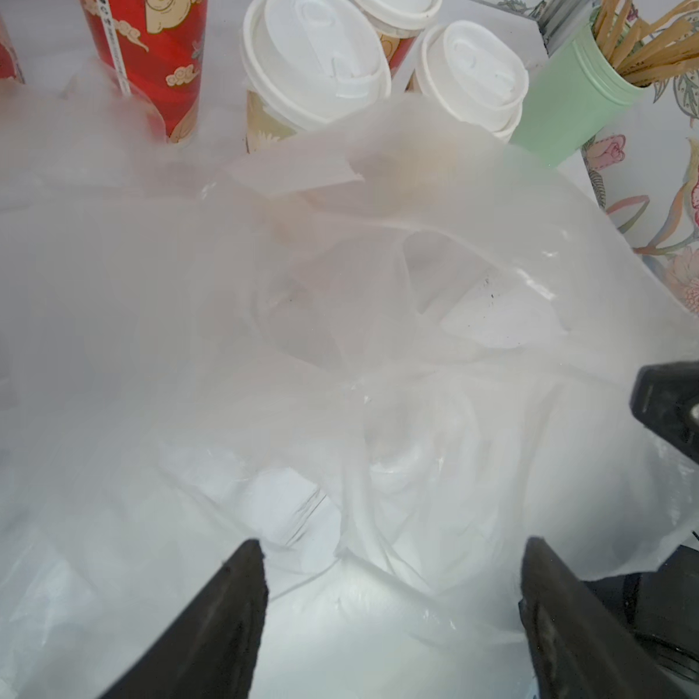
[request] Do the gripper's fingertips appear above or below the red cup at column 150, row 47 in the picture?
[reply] In the picture, the gripper's fingertips are below the red cup at column 150, row 47.
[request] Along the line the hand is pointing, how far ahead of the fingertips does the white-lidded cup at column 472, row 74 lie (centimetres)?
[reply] I'd say 25.6 centimetres.
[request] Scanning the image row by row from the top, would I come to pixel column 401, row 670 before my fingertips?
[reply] No.
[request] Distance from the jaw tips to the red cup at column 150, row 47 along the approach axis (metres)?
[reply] 0.243 metres forward.
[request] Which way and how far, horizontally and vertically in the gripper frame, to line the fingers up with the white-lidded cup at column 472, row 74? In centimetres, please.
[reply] Move the gripper 5.3 centimetres right and 12.0 centimetres up.
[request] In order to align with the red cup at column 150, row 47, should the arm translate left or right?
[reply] I'd say left.
